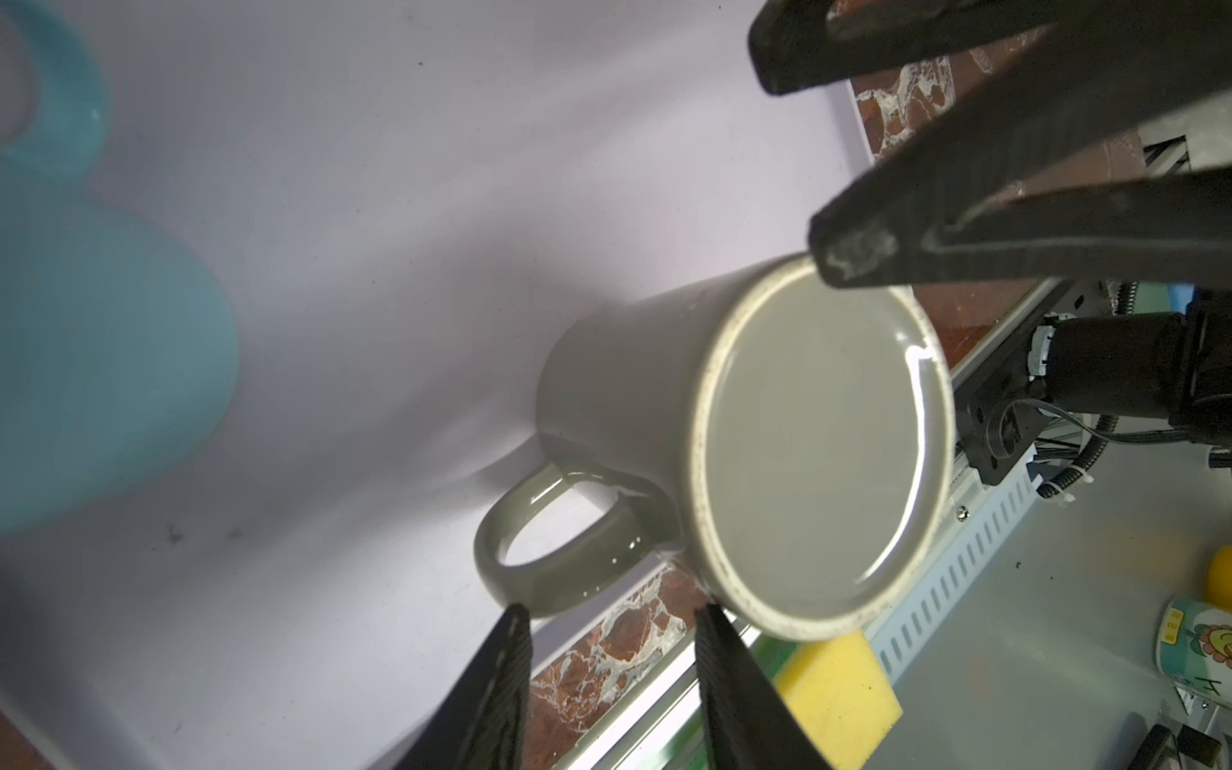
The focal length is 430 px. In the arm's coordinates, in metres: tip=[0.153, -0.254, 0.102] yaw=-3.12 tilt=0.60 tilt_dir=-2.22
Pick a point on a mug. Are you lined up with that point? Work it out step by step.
Mug: pixel (751, 399)
Going straight down, the gripper lands at: (522, 516)
Gap right in the picture ≈ 0.018 m
Gap up in the picture ≈ 0.048 m
Picture right, in the arm's axes = (cos(yaw), sin(yaw)) = (cos(-3.12), sin(-3.12)) = (-1.000, -0.022)
Picture up, in the arm's axes = (-sin(yaw), cos(yaw)) = (0.022, -1.000)
Move = gap right × picture right + gap up × picture up = 0.018 × (-1.000, -0.022) + 0.048 × (0.022, -1.000) = (-0.017, -0.048) m
New position = tip + move = (0.153, -0.254) + (-0.017, -0.048) = (0.136, -0.302) m
Distance to move = √((-0.017)² + (-0.048)²) = 0.051 m
Lined up (within 0.02 m)? 0.051 ≥ 0.02, so no
